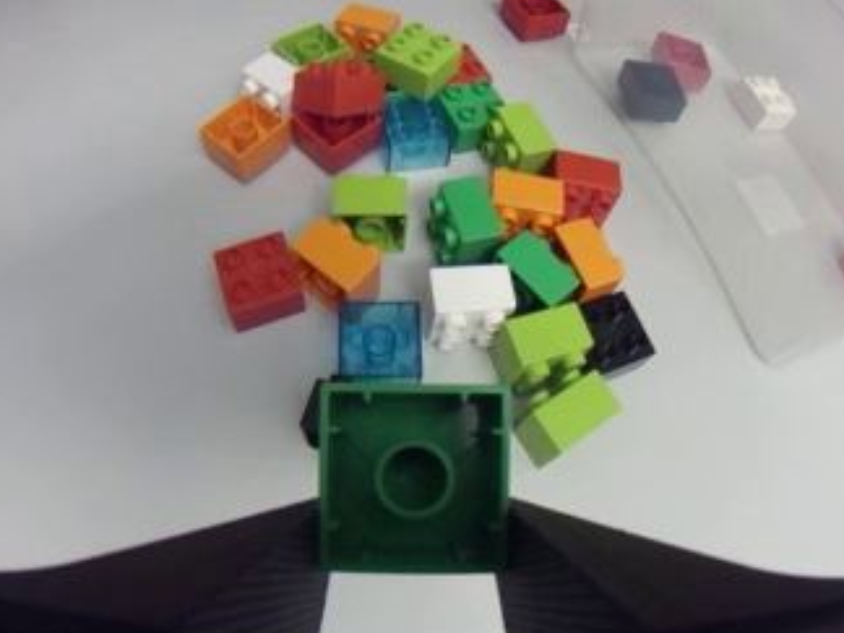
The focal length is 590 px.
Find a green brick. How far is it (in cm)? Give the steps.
Pixel: (412, 470)
Edges: (412, 384), (412, 571)
Size in the image = 571 - 384 = 187 px
Real size ≈ 3.3 cm
Distance from the camera = focal length · real size / size in the image = 590 · 3.3 / 187 = 10.4 cm
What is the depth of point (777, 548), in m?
0.227
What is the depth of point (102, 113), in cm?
28.5
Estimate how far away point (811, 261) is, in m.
0.289
